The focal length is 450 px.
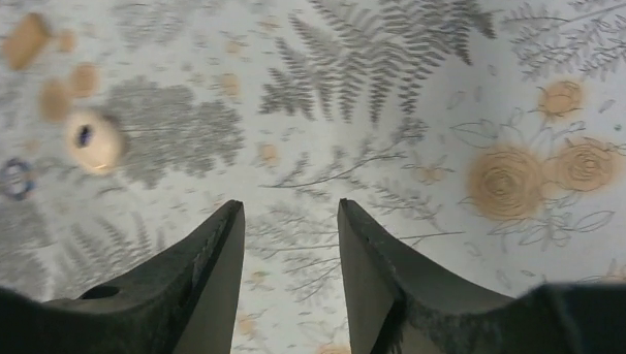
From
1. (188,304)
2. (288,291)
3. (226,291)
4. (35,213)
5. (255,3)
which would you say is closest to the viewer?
(188,304)

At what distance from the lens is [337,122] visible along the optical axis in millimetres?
296

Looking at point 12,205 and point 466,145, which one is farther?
point 12,205

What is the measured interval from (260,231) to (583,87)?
0.723ft

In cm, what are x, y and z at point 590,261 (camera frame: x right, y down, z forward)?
(15.5, 4.7, 25.8)

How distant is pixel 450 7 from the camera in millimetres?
263

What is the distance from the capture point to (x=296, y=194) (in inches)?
12.31

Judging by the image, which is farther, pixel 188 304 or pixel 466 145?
pixel 466 145

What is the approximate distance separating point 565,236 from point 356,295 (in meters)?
0.199

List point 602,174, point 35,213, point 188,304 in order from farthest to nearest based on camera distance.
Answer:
point 35,213 > point 602,174 > point 188,304

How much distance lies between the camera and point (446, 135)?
27.4 centimetres

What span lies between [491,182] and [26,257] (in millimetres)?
414

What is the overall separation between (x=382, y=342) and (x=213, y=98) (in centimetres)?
27.4

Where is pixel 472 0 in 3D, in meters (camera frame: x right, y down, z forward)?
(0.093, -0.103, 0.259)

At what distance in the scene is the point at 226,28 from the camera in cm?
31.4

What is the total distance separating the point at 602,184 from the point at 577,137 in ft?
0.093

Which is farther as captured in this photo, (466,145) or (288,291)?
(288,291)

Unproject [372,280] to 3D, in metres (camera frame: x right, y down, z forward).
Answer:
(0.011, 0.020, 0.088)

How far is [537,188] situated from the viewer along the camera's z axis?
10.30 inches

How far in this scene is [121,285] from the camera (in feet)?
0.261

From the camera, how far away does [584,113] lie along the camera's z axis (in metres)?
0.248

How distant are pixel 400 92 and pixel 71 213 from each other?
0.303 m

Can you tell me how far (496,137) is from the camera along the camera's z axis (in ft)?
0.869
